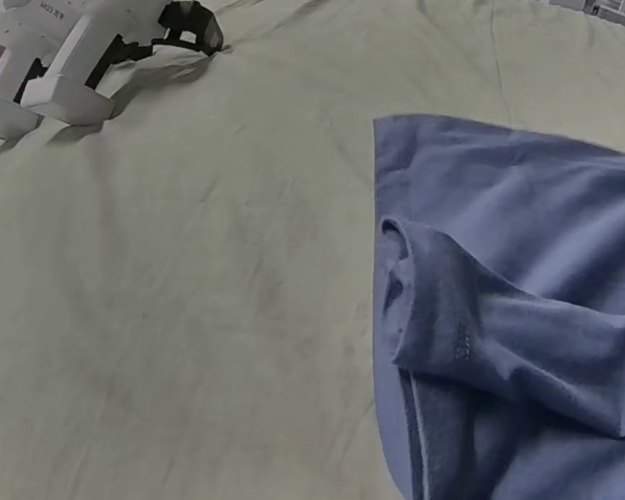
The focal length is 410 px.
Q: Please report the distance between the lens and pixel column 545, row 456.
(A) 12.2 centimetres
(B) 19.5 centimetres
A: A
Q: Give the depth of pixel column 354, row 470 relative to the camera.
(A) 14.2 centimetres
(B) 9.3 centimetres
A: A
Q: What's the z-distance of pixel column 161, row 156 from the camera?
(A) 30.9 centimetres
(B) 109.3 centimetres
(C) 205.5 centimetres
(D) 58.1 centimetres
A: A
Q: What depth would a depth sensor at the camera report for pixel column 217, row 325?
(A) 13.8 centimetres
(B) 27.9 centimetres
(C) 19.6 centimetres
(D) 39.8 centimetres
A: C
Q: At what distance from the camera does pixel column 519, row 268 appear?
(A) 77.7 centimetres
(B) 18.6 centimetres
(C) 38.1 centimetres
A: B
Q: Is pixel column 532, row 40 nearer the camera than pixel column 296, row 251 is?
(A) Yes
(B) No
A: B
